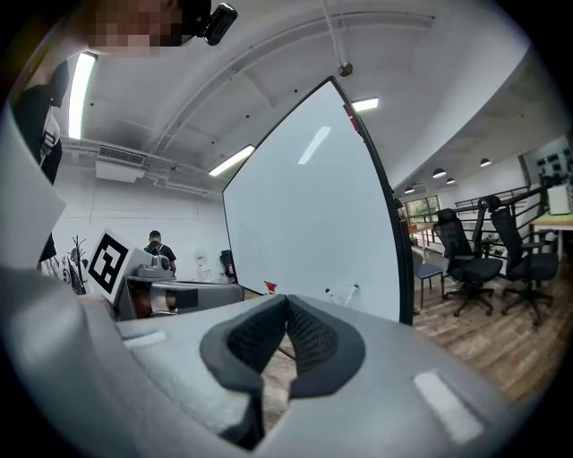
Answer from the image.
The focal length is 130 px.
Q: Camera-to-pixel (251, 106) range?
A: approx. 2.06 metres
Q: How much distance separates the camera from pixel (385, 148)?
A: approx. 3.09 metres
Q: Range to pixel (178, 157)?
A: approx. 2.68 metres
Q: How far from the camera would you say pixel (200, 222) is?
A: approx. 3.54 metres
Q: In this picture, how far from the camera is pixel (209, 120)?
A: approx. 2.06 metres
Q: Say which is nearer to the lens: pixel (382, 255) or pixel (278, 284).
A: pixel (382, 255)
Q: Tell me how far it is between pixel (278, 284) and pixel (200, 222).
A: approx. 3.80 metres
